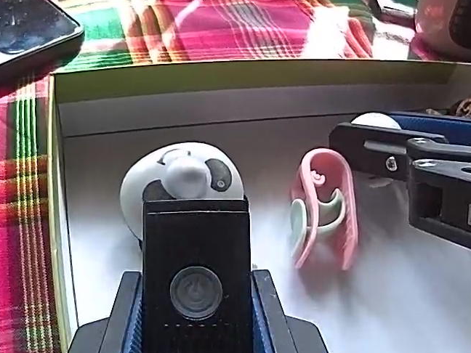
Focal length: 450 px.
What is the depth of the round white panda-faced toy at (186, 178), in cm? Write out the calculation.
Physical size ≈ 4.3 cm
Opposite edges: (120, 206), (230, 160)
Apparent size = √((230 − 120)² + (206 − 160)²) = 119 px
Distance from the camera = focal length × physical size ÷ apparent size = 450 × 4.3 ÷ 119 = 16.3 cm
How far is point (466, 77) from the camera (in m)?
0.215
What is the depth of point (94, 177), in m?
0.174
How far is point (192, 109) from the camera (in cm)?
19.0
